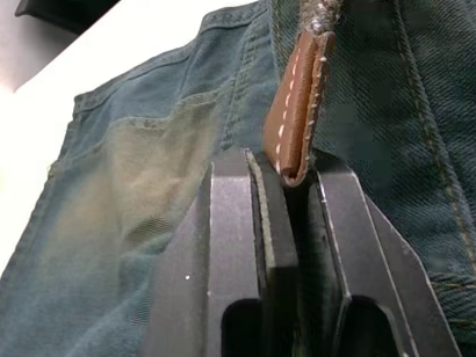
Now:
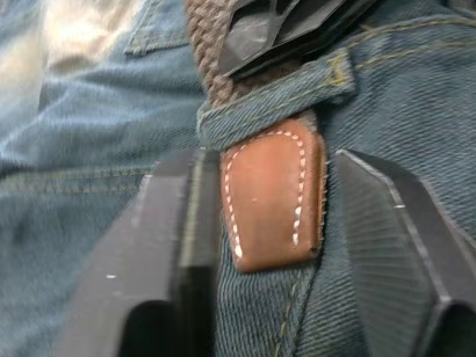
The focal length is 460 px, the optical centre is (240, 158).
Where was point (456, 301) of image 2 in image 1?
on the gripper
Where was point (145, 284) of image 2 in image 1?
on the gripper
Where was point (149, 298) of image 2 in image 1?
on the gripper
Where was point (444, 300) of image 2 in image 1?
on the gripper
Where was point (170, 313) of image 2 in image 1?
on the gripper
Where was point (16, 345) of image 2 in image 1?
out of view
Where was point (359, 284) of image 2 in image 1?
on the gripper
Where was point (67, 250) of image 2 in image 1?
out of view
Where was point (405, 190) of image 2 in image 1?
on the gripper
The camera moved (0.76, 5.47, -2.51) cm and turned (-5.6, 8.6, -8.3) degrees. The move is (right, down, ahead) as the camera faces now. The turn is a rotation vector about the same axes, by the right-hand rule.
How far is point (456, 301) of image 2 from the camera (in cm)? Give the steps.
Same point in image 1: it moves with the camera, so can't triangulate
Depth by eye ~ 5.7 cm
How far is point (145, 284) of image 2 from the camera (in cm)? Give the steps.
Same point in image 1: it moves with the camera, so can't triangulate
Depth by eye ~ 5.8 cm
